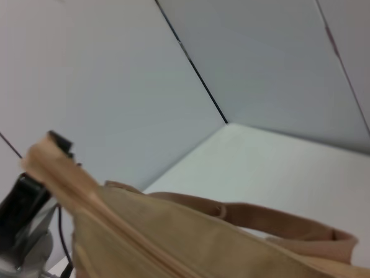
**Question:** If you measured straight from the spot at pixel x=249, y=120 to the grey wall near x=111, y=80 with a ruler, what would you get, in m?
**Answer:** 0.303 m

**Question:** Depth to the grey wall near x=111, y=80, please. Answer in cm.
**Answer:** 78.5 cm

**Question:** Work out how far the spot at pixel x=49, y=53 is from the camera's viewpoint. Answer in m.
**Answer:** 0.730 m

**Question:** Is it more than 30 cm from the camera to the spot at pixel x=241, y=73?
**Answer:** yes

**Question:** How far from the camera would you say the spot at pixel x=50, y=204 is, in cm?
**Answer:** 26.6 cm

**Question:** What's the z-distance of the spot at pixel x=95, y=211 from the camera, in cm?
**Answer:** 22.8 cm

